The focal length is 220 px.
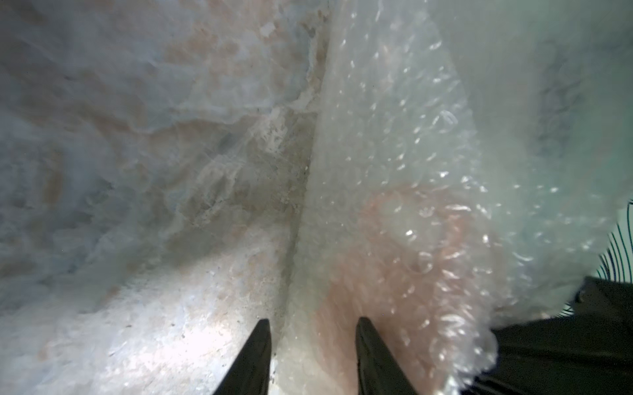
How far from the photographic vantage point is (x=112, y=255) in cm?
9.7

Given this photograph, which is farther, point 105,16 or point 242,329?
point 242,329

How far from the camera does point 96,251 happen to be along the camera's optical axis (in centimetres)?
9.4

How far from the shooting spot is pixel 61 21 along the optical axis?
8.2 cm

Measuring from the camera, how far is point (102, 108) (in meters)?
0.091

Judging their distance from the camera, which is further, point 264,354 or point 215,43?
point 215,43

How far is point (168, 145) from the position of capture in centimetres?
10.5

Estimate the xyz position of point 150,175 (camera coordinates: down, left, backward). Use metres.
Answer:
(-0.011, 0.074, -0.102)

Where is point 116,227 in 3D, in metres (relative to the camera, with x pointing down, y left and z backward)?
(0.011, 0.086, -0.097)

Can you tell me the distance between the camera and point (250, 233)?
13.2 centimetres

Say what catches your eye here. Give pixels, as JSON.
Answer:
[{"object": "orange mug", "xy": [411, 260]}, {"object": "bubble wrap", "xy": [386, 137]}]

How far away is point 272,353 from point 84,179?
0.443 ft

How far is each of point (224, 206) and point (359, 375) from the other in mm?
98

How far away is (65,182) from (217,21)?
0.312ft

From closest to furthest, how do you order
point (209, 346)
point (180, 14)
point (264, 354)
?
point (264, 354) < point (180, 14) < point (209, 346)

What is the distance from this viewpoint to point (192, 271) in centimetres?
11.6

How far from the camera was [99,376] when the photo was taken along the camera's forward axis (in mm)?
98

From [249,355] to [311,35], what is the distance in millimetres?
164
